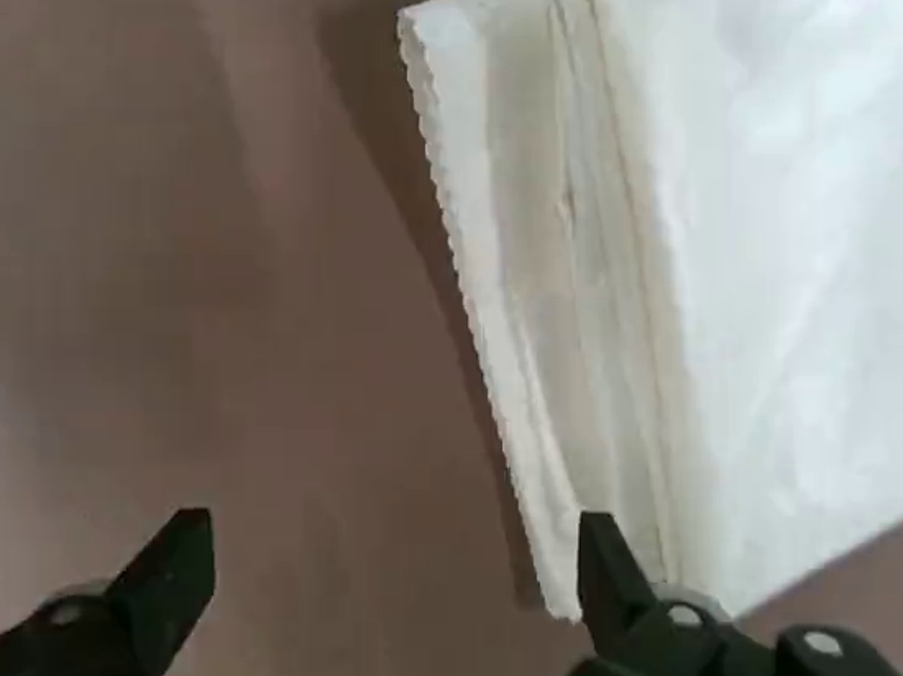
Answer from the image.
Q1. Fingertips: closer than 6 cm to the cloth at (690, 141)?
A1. no

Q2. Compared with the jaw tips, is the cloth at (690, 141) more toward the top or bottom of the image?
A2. top

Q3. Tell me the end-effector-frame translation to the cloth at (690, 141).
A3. 8.4 cm to the right / 9.8 cm up / 4.7 cm forward

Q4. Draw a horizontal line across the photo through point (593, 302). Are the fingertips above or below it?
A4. below

